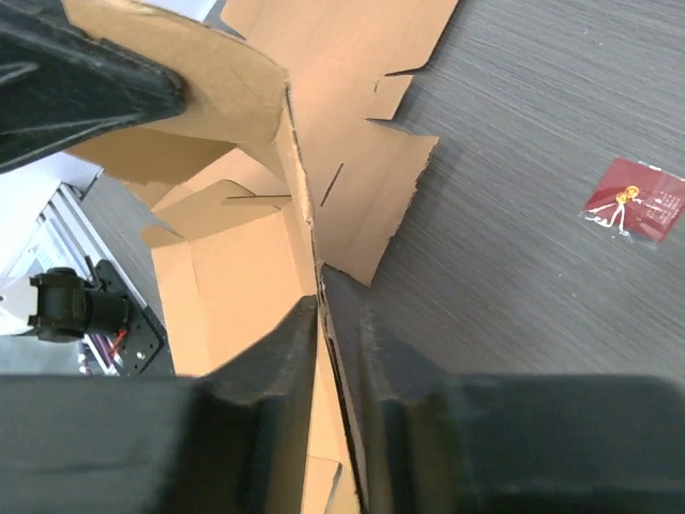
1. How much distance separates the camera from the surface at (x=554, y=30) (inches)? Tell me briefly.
Looking through the camera, the surface at (x=554, y=30) is about 17.3 in away.
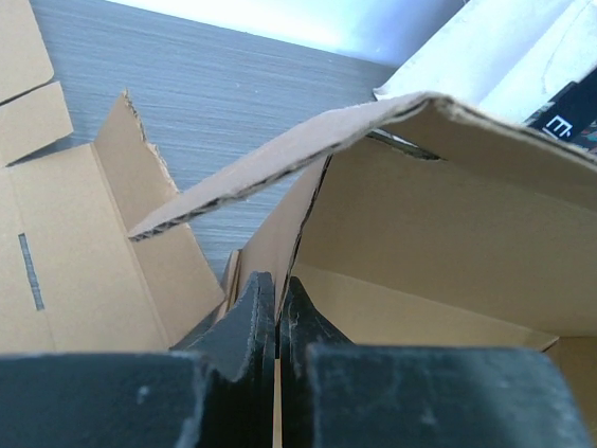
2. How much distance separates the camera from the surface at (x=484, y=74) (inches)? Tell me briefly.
Looking through the camera, the surface at (x=484, y=74) is about 16.5 in away.
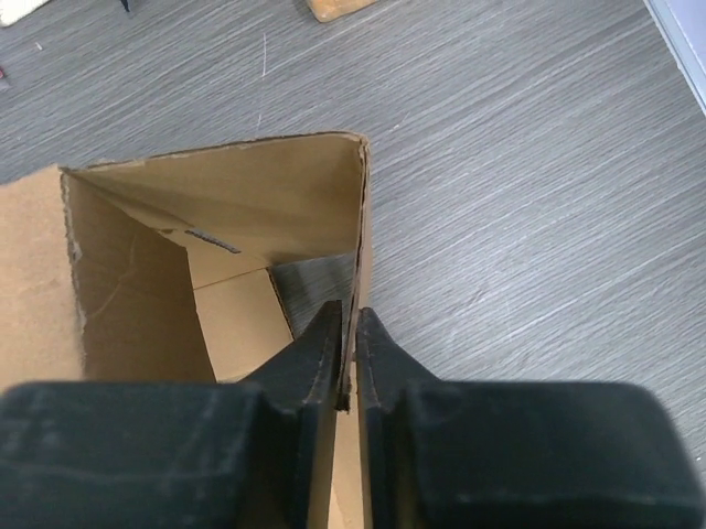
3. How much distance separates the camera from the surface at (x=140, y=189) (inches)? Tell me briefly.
Looking through the camera, the surface at (x=140, y=189) is about 4.8 in away.
